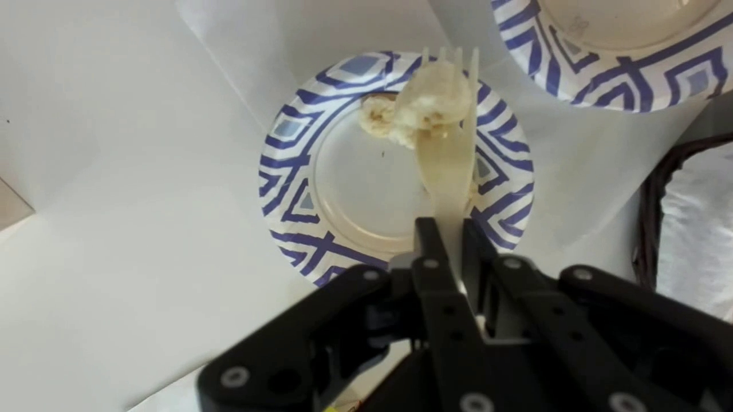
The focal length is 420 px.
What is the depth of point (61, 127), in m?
0.269
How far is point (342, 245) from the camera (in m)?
0.271
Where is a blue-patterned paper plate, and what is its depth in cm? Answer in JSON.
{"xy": [345, 199], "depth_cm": 26.7}
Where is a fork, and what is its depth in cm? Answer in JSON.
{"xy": [446, 155], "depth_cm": 17.4}
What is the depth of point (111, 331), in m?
0.338
